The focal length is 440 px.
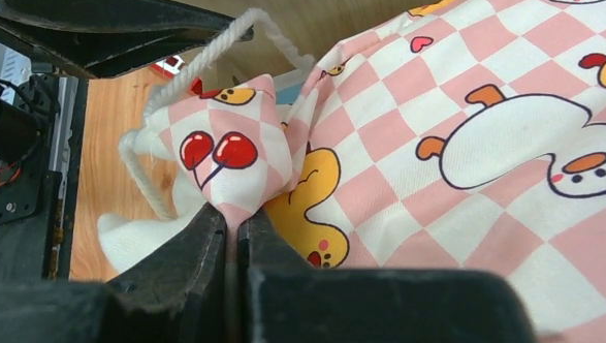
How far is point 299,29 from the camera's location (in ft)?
0.93

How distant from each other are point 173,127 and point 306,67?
177mm

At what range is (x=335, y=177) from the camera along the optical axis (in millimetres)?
152

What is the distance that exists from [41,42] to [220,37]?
0.245 feet

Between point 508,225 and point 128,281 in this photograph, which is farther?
point 508,225

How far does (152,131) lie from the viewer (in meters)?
0.15

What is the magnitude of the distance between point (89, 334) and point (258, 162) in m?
0.10

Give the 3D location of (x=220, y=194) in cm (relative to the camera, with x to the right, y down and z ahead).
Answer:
(-2.3, 0.6, 11.9)

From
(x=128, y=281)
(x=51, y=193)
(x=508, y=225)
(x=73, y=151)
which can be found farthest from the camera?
(x=73, y=151)

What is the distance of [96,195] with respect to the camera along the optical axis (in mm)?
451

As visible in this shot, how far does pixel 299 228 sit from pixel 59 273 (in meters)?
0.41

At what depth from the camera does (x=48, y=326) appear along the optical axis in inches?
1.20

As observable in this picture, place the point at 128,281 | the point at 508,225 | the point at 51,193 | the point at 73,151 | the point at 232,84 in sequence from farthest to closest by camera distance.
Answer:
1. the point at 73,151
2. the point at 51,193
3. the point at 232,84
4. the point at 508,225
5. the point at 128,281

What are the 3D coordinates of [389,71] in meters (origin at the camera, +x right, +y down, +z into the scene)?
(0.033, -0.038, 0.173)

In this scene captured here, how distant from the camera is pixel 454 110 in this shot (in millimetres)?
160

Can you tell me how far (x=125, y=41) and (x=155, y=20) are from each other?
1.06 inches

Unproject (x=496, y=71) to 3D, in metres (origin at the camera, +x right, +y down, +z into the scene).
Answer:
(0.070, -0.036, 0.167)

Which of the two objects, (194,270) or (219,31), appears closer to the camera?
(194,270)

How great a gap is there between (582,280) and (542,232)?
14 millimetres

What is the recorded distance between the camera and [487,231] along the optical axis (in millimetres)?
136

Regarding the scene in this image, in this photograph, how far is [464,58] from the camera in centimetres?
17.0

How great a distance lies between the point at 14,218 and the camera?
466mm

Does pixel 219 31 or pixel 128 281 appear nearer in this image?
pixel 128 281
